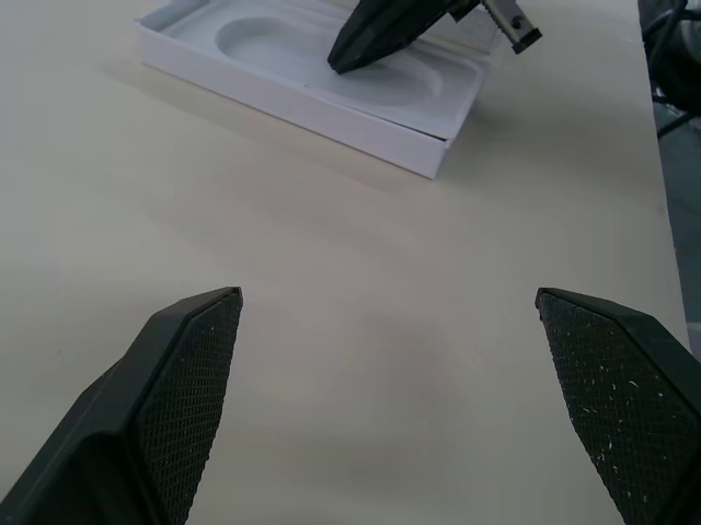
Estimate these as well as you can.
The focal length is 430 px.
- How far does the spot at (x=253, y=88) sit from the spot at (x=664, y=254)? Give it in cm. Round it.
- about 23 cm
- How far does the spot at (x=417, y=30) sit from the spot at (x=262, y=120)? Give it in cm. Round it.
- about 9 cm
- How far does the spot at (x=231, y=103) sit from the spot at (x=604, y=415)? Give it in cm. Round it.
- about 22 cm
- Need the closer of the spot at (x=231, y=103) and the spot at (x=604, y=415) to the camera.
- the spot at (x=604, y=415)
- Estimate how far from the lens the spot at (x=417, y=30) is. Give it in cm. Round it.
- about 22 cm
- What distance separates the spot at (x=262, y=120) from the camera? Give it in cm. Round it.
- about 23 cm
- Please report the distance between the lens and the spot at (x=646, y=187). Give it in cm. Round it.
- about 25 cm
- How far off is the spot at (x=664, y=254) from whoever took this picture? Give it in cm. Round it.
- about 22 cm
